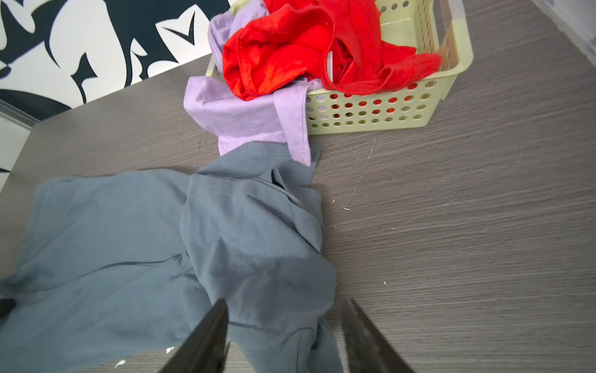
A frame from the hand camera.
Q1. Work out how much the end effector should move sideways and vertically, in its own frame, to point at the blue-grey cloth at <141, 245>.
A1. left: 21.4 cm and down: 12.6 cm

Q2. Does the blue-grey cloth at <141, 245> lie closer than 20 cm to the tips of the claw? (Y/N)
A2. N

